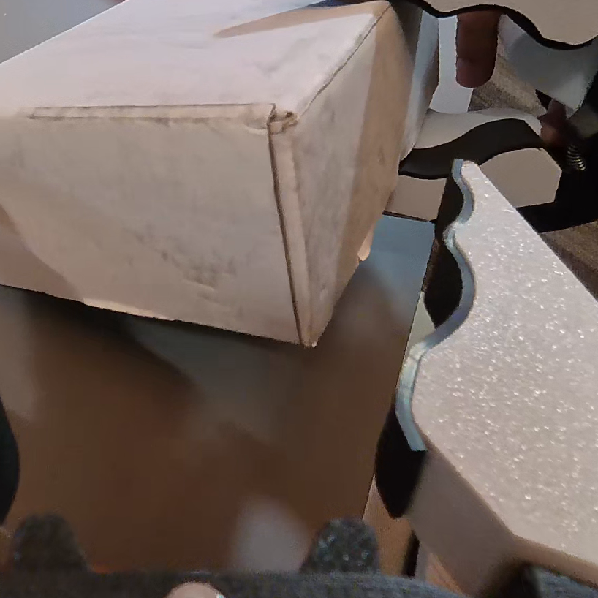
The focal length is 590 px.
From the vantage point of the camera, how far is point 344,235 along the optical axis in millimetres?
133

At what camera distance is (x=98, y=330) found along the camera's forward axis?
18.0cm

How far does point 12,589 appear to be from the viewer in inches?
2.08

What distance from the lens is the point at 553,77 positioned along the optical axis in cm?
19.9

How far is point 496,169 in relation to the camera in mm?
196

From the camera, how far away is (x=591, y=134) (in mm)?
192

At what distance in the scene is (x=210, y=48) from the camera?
12.5 cm

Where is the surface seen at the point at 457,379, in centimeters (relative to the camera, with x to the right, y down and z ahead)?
(2.0, 0.9, 8.4)

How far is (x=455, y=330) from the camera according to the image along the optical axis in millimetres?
92

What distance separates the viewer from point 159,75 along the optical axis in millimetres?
114
